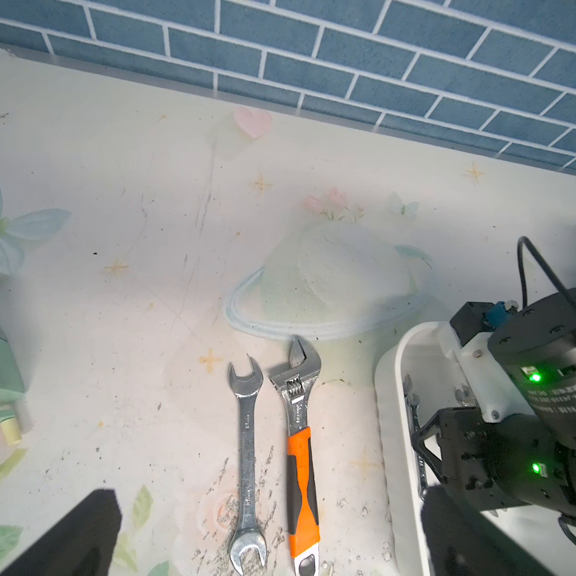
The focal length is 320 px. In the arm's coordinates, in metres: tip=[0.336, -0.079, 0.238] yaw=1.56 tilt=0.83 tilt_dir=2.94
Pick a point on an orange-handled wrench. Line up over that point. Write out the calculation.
Orange-handled wrench: at (294, 382)
Going straight down, the gripper lands at: (221, 449)
Error right in the image ≈ 0.070 m
Error up in the image ≈ 0.058 m
Image right, in the arm's axes = (cos(yaw), sin(yaw)) = (cos(1.56), sin(1.56)) = (0.011, 1.000)
Image up, in the arm's axes = (-sin(yaw), cos(yaw)) = (-1.000, 0.011)
Move = error right × image right + error up × image up = 0.070 × (0.011, 1.000) + 0.058 × (-1.000, 0.011) = (-0.057, 0.071) m
Target = tip + move = (0.336, -0.079) + (-0.057, 0.071) = (0.279, -0.008) m
Length of the move = √((-0.057)² + 0.071²) = 0.091 m
Lined up before the move (within 0.02 m)? 0.091 ≥ 0.02, so no
